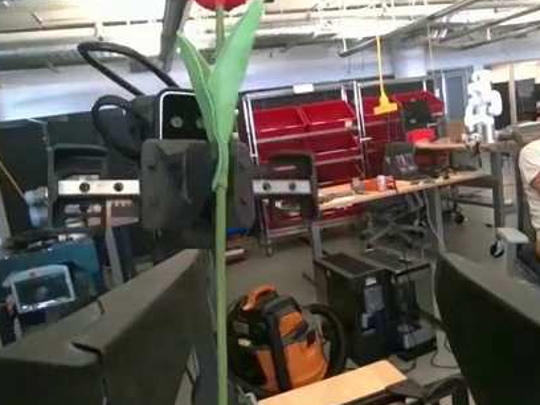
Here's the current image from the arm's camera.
what is distance of the surface at (143, 221) to the camera
Give it in centimeters.
=> Close to 27 cm.
what is distance of the surface at (491, 260) to the camera
Give it in centimeters.
=> Close to 343 cm.
what is distance of the surface at (72, 76) to the camera
Give it in centimeters.
=> Close to 465 cm.
what is distance of the surface at (295, 256) to the camera
Give it in centimeters.
=> Close to 410 cm.
what is distance of the surface at (80, 299) to the camera
Give it in centimeters.
=> Close to 260 cm.
